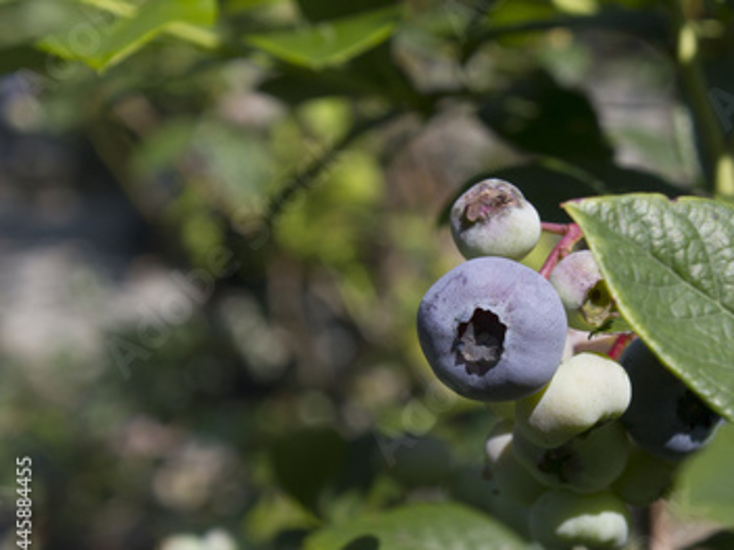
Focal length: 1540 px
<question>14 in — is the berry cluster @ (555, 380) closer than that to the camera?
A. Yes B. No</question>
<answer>A. Yes</answer>
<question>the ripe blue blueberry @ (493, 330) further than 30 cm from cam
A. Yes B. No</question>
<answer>B. No</answer>
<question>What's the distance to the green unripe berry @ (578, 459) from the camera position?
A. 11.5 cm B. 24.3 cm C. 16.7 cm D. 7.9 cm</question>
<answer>C. 16.7 cm</answer>
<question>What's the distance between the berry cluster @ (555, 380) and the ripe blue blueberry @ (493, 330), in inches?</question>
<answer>0.4 in.</answer>
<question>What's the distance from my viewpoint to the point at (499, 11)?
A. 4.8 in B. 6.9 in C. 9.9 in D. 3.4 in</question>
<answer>C. 9.9 in</answer>
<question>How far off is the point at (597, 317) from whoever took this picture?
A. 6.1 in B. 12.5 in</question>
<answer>A. 6.1 in</answer>
